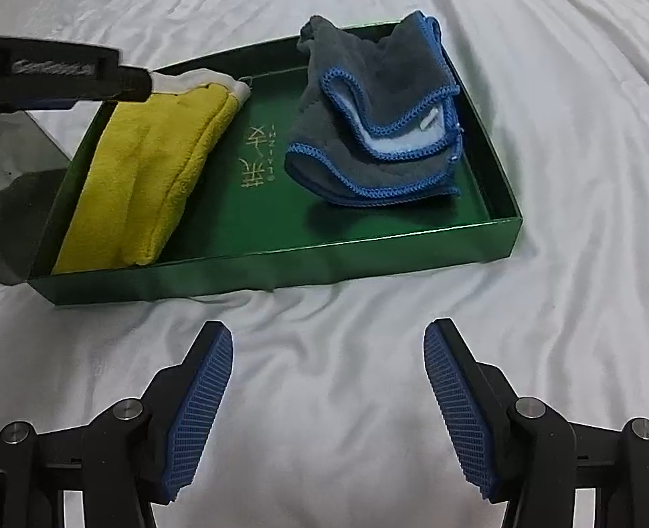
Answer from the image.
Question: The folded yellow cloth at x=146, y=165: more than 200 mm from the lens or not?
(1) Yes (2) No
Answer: 1

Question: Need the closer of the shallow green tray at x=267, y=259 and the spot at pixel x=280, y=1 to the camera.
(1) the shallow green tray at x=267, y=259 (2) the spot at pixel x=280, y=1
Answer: 1

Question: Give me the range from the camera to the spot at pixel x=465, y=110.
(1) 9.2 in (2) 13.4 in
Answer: 1

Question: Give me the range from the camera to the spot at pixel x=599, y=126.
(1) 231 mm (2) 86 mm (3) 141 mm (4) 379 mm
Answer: 1

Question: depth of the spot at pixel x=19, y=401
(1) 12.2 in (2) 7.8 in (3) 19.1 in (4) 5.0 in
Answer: 2

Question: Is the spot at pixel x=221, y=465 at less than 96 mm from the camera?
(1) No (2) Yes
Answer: 1

